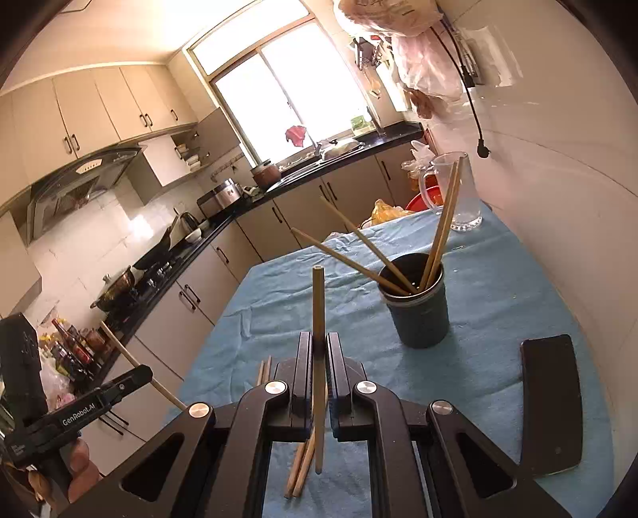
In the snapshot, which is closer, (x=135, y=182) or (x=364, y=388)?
(x=364, y=388)

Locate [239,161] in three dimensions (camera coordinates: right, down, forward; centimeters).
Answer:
(-68.5, -104.1, 198.9)

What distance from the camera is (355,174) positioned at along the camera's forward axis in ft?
4.586

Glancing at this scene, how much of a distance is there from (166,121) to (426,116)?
73.20 inches

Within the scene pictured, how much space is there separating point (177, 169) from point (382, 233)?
5.804ft

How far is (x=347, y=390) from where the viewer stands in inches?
3.08

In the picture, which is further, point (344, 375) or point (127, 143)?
point (127, 143)

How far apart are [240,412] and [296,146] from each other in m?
1.896

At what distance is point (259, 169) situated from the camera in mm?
1810

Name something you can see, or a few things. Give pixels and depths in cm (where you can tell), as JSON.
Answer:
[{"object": "dark round holder", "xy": [417, 307], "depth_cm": 24.6}, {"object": "blue cloth", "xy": [499, 287], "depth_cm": 28.9}, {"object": "clear glass jug", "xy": [461, 191]}, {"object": "black phone", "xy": [552, 405]}]

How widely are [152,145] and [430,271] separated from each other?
2001 mm

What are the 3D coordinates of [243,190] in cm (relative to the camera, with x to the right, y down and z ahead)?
(-63.7, -76.9, 205.1)

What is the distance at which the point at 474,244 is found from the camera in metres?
0.386

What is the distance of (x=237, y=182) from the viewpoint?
6.871 feet

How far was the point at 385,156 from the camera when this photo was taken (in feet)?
4.237

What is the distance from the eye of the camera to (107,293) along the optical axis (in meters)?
0.921

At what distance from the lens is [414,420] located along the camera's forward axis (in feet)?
0.207

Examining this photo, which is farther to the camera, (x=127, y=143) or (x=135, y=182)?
(x=135, y=182)
